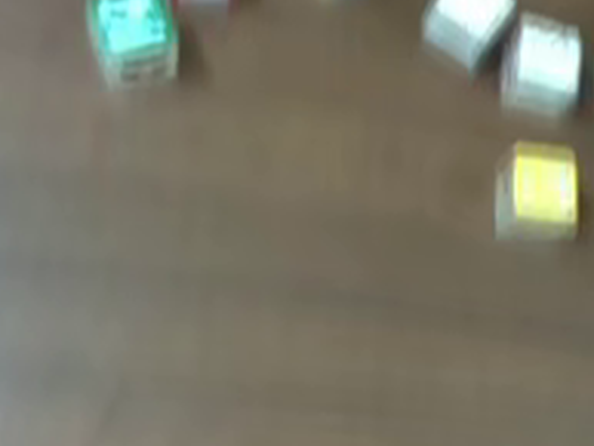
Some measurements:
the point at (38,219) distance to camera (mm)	443
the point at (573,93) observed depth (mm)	458
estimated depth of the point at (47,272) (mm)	437
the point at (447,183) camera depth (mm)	467
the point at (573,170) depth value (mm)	443
